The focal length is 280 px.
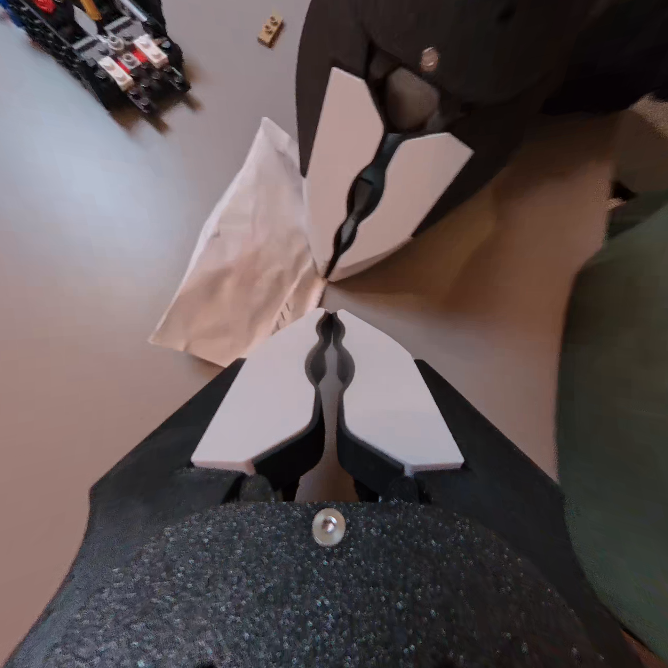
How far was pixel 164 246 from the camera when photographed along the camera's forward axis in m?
0.158

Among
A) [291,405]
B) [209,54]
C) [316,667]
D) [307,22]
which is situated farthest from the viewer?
[209,54]

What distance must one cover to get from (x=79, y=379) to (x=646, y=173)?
1.756ft

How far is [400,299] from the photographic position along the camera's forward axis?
18.6cm

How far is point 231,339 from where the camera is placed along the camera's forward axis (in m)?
0.156

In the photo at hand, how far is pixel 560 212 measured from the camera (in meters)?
0.224

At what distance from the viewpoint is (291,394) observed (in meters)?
0.081

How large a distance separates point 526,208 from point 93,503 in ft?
1.045

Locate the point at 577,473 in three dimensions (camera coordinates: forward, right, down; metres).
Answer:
(0.183, 0.159, 0.091)

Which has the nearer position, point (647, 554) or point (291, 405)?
point (291, 405)

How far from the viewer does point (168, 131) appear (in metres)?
0.166

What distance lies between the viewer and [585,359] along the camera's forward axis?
0.193 metres

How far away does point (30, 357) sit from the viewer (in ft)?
0.454

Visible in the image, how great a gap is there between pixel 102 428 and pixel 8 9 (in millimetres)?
215

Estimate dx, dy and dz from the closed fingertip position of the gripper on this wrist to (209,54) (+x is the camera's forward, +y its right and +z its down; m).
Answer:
(0.033, -0.077, -0.167)

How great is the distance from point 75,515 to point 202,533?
14.5 cm

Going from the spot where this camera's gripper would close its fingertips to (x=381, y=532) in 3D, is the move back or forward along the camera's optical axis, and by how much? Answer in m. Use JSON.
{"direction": "back", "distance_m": 0.095}

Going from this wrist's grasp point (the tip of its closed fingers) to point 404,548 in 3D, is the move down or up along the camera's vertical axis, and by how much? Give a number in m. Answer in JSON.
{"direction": "down", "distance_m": 0.045}

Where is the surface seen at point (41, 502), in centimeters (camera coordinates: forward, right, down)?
(13.3, -13.9, 8.0)

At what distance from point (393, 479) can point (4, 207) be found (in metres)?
0.221

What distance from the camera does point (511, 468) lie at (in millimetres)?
63

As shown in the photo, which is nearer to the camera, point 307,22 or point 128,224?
point 307,22

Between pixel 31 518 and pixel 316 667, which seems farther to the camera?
pixel 31 518

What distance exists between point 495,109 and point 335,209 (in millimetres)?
71

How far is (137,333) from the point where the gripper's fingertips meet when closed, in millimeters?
105

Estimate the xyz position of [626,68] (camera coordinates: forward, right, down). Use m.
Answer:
(0.203, 0.211, -0.192)

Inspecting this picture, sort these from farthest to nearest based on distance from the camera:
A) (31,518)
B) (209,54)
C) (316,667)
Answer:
(209,54) > (31,518) > (316,667)
